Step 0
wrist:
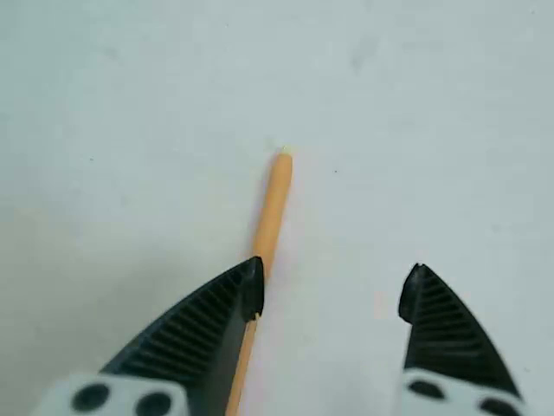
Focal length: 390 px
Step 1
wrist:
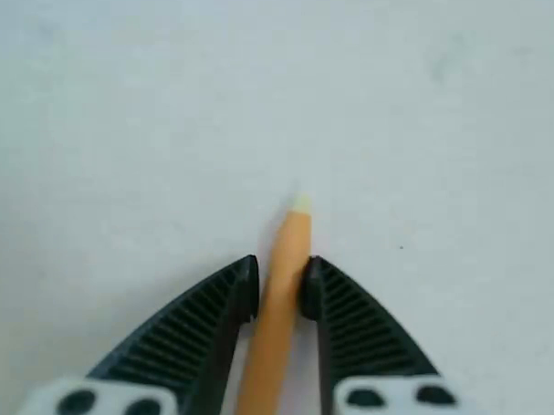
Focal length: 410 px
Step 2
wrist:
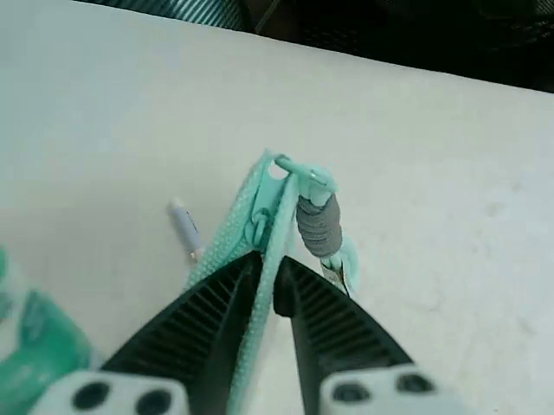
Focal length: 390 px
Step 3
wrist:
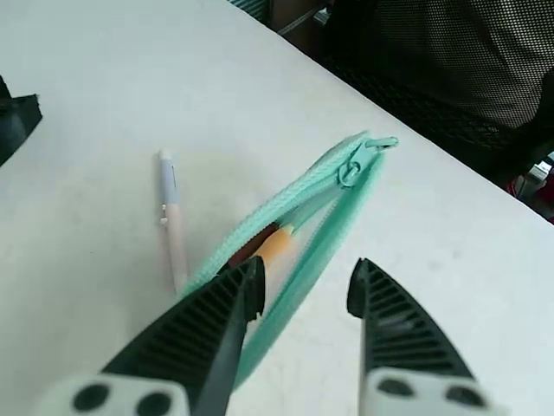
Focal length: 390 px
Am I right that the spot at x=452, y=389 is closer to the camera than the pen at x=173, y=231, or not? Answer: Yes
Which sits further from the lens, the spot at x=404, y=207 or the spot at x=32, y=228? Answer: The spot at x=404, y=207
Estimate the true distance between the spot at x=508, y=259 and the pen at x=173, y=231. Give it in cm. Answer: 33.9 cm
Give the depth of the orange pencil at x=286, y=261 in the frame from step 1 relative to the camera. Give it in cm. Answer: 13.7 cm
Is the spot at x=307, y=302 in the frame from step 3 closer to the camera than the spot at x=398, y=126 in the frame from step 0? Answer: No
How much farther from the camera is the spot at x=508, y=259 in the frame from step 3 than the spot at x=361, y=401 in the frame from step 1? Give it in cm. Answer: 33.2 cm
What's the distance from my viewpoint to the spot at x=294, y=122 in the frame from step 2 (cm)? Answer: 38.8 cm
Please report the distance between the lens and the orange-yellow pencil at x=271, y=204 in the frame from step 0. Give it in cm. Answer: 19.8 cm
